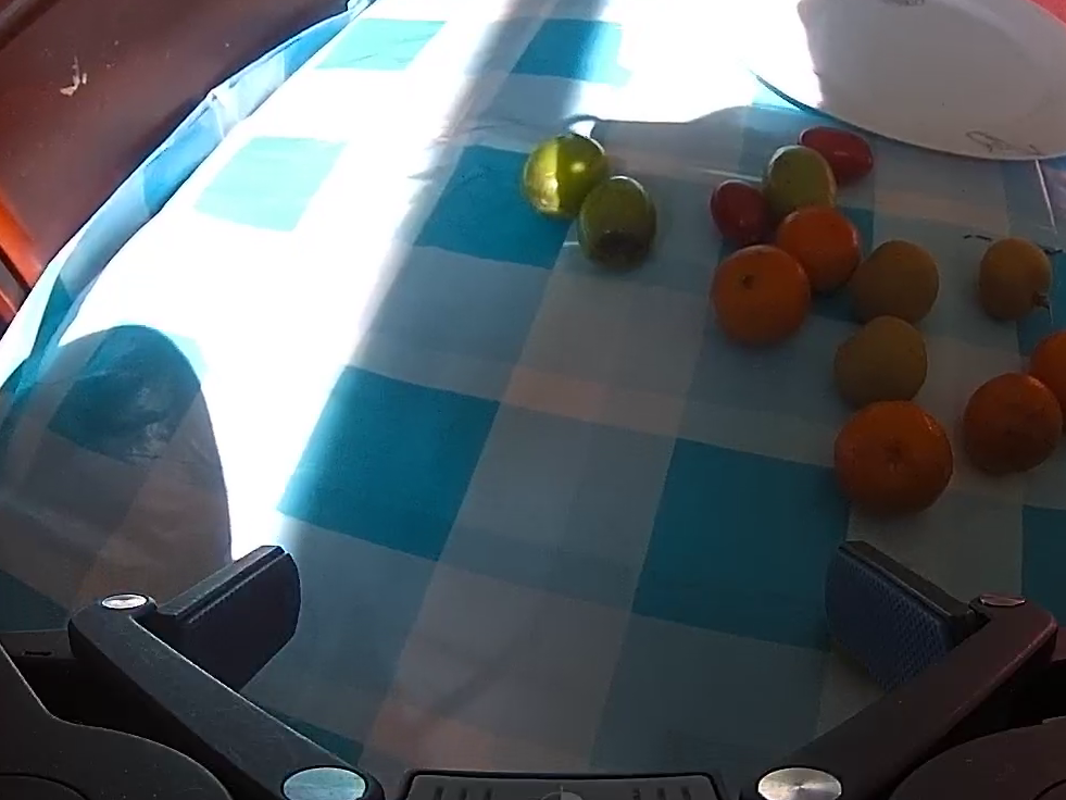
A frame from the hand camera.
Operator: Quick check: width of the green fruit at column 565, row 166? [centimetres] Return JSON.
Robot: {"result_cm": 3.4}
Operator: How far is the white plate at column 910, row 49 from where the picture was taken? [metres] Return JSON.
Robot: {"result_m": 0.365}
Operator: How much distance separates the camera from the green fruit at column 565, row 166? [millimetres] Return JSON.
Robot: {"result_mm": 287}
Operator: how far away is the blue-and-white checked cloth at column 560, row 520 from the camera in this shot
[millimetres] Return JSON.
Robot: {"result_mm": 233}
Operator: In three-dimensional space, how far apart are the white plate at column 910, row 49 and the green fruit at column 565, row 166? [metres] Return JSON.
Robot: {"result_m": 0.210}
